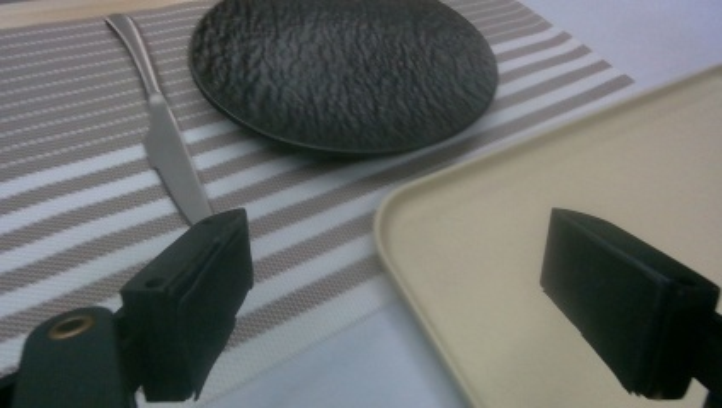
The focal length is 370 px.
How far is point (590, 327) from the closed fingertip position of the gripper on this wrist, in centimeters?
5.6

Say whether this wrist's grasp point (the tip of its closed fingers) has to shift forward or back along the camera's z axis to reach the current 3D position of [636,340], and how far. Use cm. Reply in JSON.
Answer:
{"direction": "back", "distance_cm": 4.4}

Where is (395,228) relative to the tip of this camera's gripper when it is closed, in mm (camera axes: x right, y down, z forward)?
(9, 5, 82)

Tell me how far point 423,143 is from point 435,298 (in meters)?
0.085

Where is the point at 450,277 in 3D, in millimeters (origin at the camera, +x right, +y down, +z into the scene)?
(44, 37, 184)

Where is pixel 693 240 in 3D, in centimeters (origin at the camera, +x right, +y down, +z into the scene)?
(19.6, 2.1, 21.6)

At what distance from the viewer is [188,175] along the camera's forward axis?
0.660 ft

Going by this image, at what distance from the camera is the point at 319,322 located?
16.6cm

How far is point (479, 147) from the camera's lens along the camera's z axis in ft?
0.792

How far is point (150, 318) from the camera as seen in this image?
0.202 ft

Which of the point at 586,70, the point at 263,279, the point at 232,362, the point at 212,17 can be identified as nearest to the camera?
the point at 232,362

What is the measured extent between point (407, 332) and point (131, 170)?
6.68 inches

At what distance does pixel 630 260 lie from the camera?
7.0 centimetres

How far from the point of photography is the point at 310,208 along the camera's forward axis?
0.200 m

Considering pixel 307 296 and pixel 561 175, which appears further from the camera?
pixel 561 175

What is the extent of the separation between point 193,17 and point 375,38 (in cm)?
14.7

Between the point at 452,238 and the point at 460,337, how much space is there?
5.1 cm

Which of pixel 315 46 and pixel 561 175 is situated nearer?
pixel 561 175

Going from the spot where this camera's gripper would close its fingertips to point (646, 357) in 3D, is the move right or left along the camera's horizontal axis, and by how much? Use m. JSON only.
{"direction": "right", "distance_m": 0.043}

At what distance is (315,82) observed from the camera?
0.811 feet

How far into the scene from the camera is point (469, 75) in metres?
0.257

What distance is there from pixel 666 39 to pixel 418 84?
301mm

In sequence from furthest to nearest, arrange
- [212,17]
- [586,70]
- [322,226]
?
1. [586,70]
2. [212,17]
3. [322,226]

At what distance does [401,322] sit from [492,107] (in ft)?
0.569

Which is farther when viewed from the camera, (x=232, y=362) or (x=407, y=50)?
(x=407, y=50)

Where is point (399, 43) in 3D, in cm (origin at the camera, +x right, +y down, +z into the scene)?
(2.9, -12.2, 27.9)

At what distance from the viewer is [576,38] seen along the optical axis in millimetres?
341
